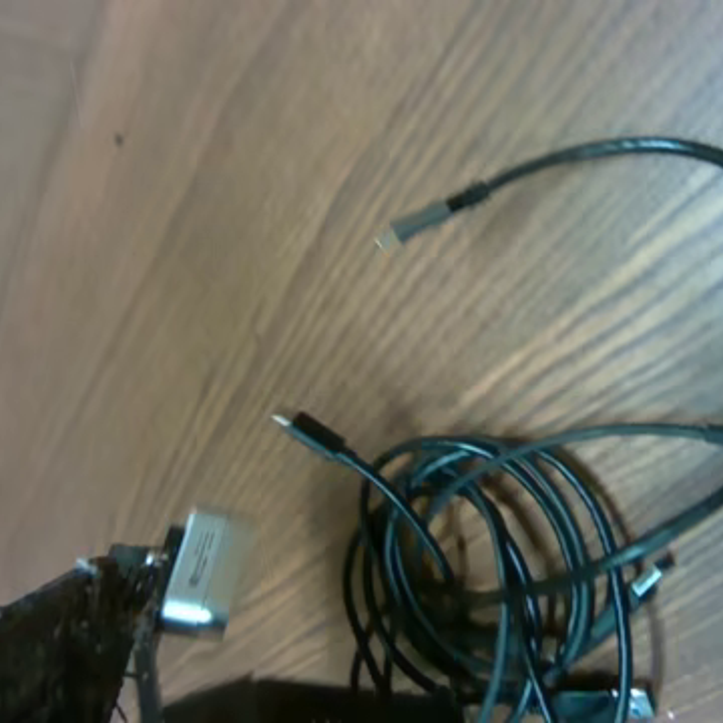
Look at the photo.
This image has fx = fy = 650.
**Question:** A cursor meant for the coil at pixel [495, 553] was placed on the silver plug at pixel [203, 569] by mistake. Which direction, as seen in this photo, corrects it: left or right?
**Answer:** Right.

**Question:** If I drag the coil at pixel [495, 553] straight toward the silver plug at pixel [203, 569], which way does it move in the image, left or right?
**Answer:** Left.

